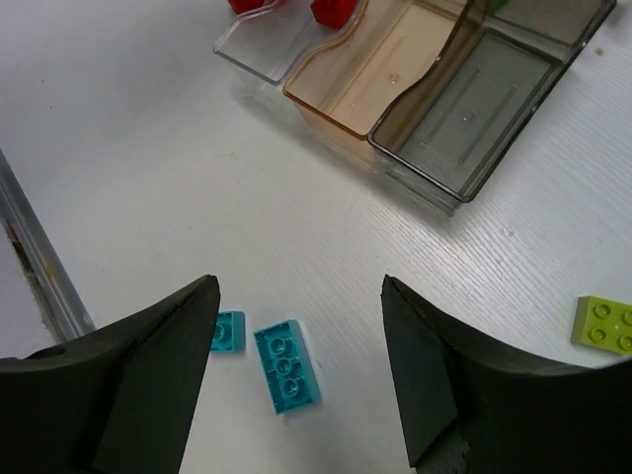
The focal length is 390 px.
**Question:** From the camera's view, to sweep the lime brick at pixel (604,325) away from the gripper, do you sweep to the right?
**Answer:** yes

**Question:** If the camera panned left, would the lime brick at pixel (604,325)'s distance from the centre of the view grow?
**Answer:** yes

